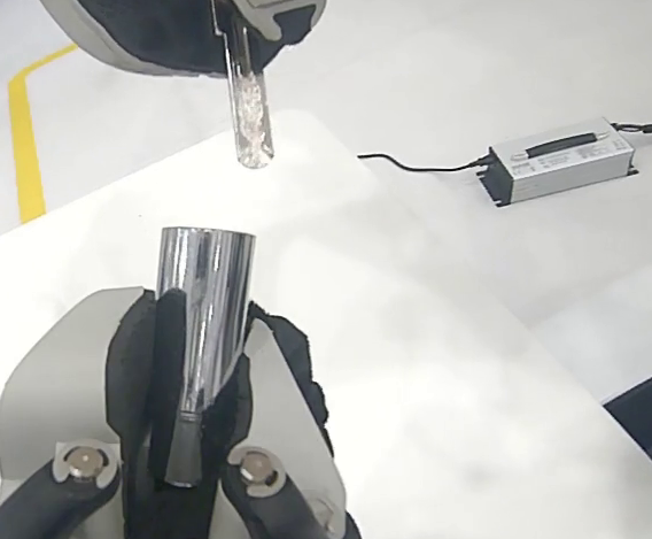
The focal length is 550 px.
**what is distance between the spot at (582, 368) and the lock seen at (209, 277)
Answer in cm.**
71.1 centimeters

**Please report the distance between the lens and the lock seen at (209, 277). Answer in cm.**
10.3 centimeters

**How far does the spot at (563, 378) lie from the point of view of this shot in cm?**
40.1 centimeters

